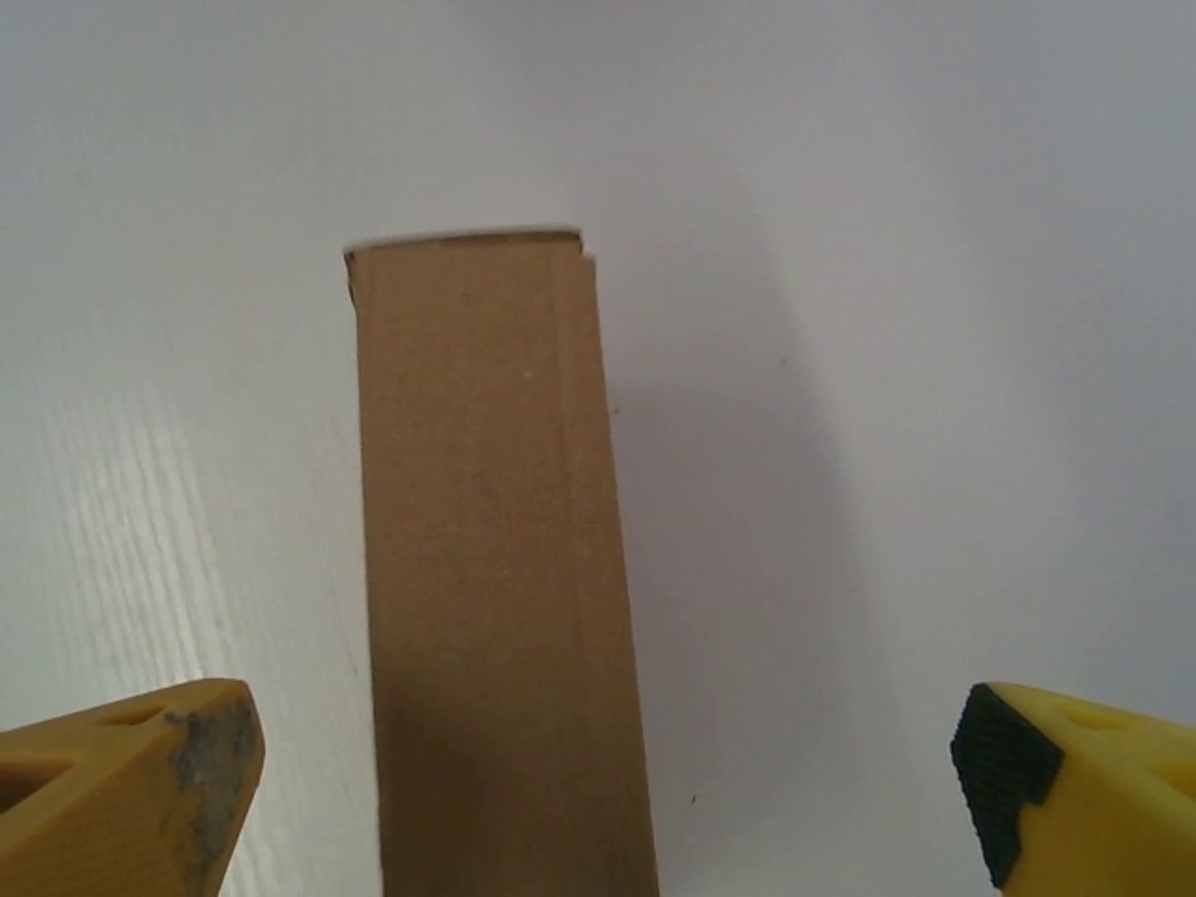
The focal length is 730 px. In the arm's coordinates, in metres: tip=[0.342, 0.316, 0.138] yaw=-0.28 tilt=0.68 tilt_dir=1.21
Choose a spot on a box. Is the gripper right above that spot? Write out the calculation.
Box: pixel (496, 561)
Going straight down, the gripper lands at: (606, 717)
Error right in the picture ≈ -0.017 m
Error up in the picture ≈ 0.021 m
Picture right, in the arm's axes = (cos(yaw), sin(yaw)) = (cos(-0.28), sin(-0.28)) = (0.961, -0.276)
Picture up, in the arm's axes = (-sin(yaw), cos(yaw)) = (0.276, 0.961)
Move = error right × picture right + error up × picture up = -0.017 × (0.961, -0.276) + 0.021 × (0.276, 0.961) = (-0.011, 0.025) m
Goal = tip + move = (0.342, 0.316) + (-0.011, 0.025) = (0.331, 0.341) m
Distance to move = √((-0.011)² + 0.025²) = 0.027 m
Lined up (within 0.02 m)? 0.027 ≥ 0.02, so no
